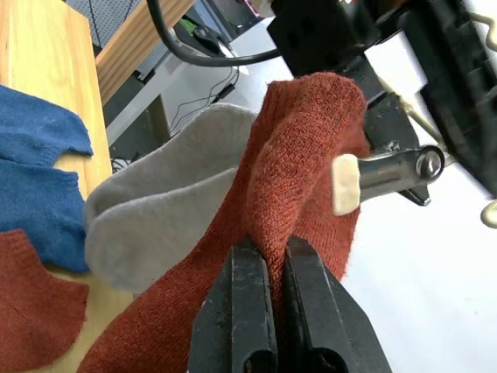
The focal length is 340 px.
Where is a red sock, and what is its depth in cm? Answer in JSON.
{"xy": [21, 314], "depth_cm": 22.6}
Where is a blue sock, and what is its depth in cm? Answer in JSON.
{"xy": [11, 124], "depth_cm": 28.6}
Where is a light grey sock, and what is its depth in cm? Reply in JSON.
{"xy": [151, 200], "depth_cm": 22.6}
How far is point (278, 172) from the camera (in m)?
0.09
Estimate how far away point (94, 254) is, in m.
0.28
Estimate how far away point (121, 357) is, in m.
0.10
